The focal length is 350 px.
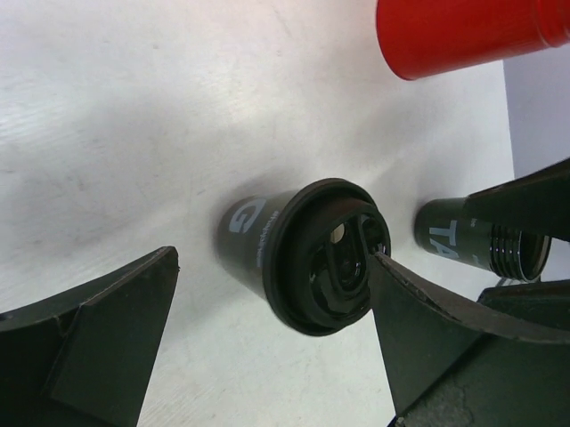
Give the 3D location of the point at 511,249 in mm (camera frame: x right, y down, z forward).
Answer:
(211, 30, 320)

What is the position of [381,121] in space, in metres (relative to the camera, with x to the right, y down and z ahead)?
(0.101, -0.099, 0.359)

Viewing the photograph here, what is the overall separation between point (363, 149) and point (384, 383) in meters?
0.273

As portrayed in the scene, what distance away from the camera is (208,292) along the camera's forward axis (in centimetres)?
25.9

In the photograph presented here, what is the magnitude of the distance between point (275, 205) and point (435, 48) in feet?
0.768

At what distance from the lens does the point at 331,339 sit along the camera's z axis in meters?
0.345

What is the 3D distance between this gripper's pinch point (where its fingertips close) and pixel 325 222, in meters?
0.040

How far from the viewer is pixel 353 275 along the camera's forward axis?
19.4cm

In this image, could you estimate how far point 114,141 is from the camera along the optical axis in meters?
0.211

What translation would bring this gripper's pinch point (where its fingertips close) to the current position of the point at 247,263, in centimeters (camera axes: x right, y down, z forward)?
(-1.6, 1.0, 5.3)

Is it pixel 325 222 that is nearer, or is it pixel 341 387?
pixel 325 222

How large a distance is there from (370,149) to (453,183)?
0.574ft

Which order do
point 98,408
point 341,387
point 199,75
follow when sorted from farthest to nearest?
point 341,387 > point 199,75 > point 98,408

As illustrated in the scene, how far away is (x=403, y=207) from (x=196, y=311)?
0.258 meters

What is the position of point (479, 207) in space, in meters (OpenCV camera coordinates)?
(0.137, -0.007, 0.243)

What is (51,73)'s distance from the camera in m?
0.188

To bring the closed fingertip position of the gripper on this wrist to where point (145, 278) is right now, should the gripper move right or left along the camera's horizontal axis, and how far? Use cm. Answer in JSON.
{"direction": "left", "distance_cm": 4.1}

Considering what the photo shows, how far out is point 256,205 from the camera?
0.227 meters

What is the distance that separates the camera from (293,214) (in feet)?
0.595

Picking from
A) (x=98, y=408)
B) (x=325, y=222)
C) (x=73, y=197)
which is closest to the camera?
(x=98, y=408)

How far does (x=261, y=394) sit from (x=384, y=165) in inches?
9.87

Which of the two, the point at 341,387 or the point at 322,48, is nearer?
the point at 322,48

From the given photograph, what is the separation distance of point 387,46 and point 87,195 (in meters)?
0.301

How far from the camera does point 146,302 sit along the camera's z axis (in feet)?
0.385

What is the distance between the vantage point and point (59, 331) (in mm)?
73

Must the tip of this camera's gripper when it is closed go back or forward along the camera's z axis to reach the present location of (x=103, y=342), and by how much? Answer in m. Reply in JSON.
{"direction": "back", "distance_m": 0.059}

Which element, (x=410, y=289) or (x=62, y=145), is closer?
(x=410, y=289)
